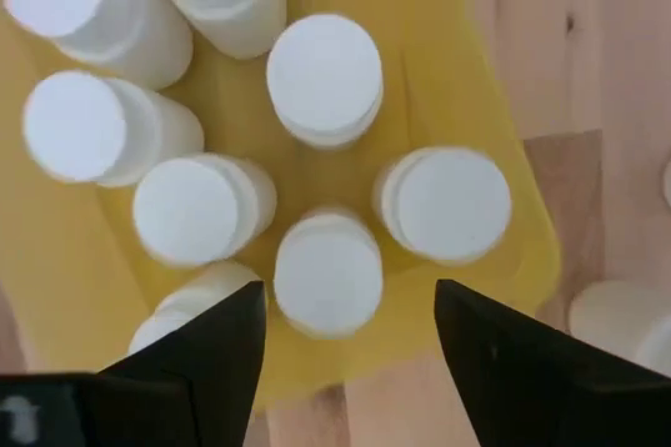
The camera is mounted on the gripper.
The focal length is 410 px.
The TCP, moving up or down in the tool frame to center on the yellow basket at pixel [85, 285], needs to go 3.7cm down.
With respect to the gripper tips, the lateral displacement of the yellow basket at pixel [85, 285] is 12.4cm left.
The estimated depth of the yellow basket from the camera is 19.6cm.
